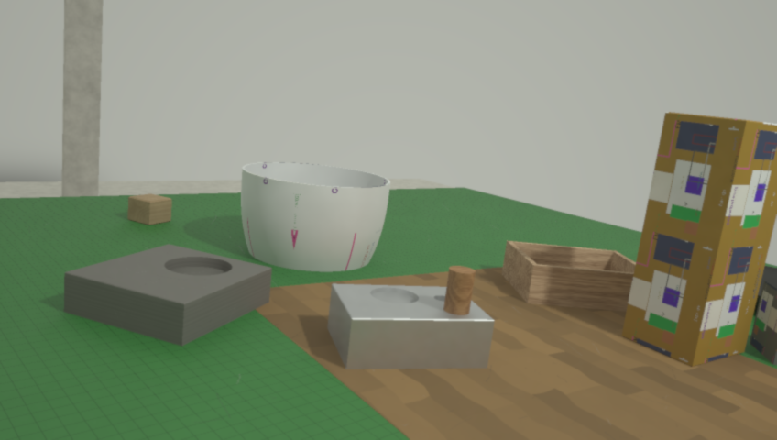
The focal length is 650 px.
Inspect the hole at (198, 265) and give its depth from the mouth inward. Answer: 8 millimetres.
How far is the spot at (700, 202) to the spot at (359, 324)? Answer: 246 millimetres.
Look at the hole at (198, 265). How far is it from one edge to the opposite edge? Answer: 46 millimetres.
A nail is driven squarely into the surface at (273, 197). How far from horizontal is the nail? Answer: 2°.
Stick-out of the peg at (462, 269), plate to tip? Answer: 27 millimetres.
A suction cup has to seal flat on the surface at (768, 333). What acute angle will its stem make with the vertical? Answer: 90°.
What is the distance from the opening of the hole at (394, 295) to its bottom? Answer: 3 millimetres.
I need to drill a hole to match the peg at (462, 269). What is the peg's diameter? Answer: 16 millimetres.
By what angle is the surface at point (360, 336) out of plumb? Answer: 0°.
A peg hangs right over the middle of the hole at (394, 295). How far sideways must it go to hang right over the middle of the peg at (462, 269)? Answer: 43 millimetres.
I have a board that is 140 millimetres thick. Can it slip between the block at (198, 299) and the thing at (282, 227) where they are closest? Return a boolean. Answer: False
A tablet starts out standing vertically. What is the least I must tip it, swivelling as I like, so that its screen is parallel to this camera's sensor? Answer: 11°.
